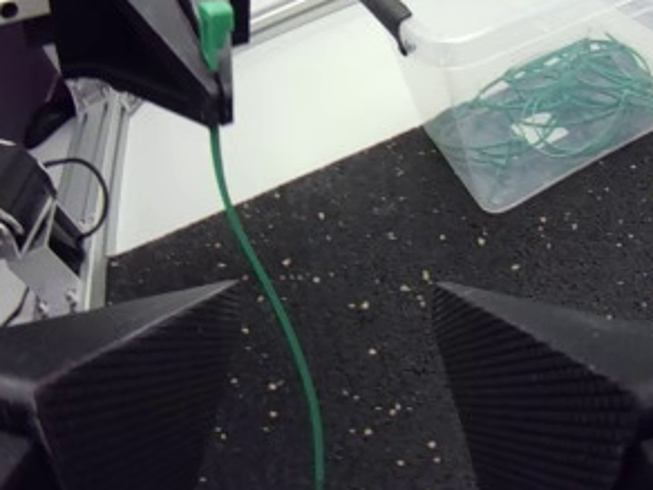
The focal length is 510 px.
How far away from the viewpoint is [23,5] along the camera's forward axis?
0.440ft

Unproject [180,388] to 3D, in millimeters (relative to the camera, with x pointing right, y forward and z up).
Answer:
(-26, 87, -27)

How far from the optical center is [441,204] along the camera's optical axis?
1.358 feet

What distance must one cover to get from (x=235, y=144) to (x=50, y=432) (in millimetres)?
553

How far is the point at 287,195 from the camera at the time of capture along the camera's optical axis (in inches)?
18.97

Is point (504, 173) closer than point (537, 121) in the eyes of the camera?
No

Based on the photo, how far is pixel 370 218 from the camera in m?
0.431

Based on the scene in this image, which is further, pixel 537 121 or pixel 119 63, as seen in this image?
pixel 537 121

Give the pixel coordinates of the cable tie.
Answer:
(265,267)

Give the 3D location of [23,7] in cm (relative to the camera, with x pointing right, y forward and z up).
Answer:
(-10.3, 13.5, 7.4)

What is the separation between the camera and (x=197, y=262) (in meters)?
0.465

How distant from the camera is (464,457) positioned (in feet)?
0.944

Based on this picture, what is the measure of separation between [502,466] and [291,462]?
0.873 feet

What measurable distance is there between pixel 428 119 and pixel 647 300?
23.2 centimetres

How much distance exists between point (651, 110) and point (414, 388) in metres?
0.294

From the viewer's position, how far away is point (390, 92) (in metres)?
0.546

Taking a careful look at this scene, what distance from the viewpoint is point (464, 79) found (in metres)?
0.275

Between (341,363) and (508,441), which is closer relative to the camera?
(508,441)
